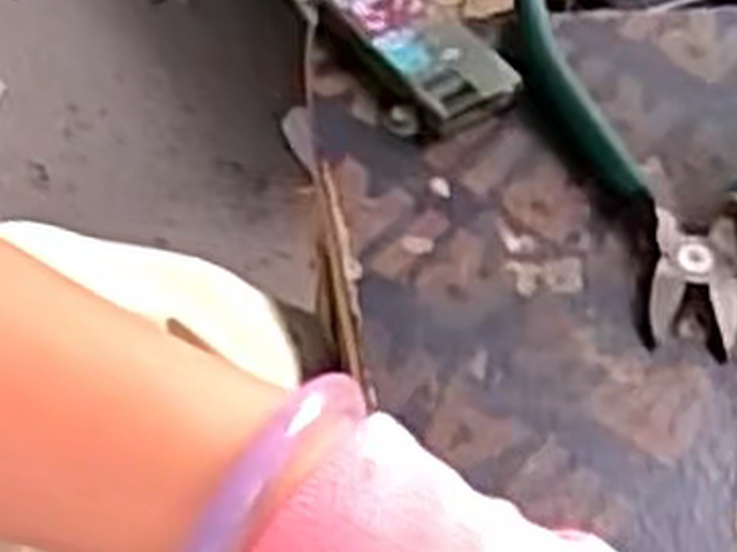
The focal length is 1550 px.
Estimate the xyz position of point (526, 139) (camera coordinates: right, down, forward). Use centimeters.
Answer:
(5.1, -4.4, 51.0)

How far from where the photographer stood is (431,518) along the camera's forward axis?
1.034ft

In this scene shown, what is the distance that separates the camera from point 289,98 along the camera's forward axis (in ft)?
4.287

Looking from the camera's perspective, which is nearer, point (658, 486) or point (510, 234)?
point (658, 486)

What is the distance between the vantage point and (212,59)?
1.364 meters

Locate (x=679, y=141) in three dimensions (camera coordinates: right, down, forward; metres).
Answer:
(0.100, -0.044, 0.515)

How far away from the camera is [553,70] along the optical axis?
51.8 cm

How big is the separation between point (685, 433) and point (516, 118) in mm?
125

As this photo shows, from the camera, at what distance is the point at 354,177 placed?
49.6 centimetres

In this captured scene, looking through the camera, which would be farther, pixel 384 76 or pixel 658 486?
pixel 384 76

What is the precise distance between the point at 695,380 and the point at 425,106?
125mm

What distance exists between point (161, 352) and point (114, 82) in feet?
3.354

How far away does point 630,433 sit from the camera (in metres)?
0.443

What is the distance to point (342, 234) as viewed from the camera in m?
0.476

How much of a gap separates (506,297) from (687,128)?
0.094 m

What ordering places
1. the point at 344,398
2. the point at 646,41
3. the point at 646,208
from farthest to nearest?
1. the point at 646,41
2. the point at 646,208
3. the point at 344,398

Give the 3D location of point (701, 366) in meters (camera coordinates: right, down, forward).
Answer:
(0.097, 0.027, 0.460)

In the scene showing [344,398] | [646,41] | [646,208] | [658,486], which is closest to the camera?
[344,398]

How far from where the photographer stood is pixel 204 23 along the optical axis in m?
1.391

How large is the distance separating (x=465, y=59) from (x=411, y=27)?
2.3cm

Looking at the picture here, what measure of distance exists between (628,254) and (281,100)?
0.854m

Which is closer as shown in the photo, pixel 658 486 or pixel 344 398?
pixel 344 398

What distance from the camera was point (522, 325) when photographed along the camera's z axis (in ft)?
1.524
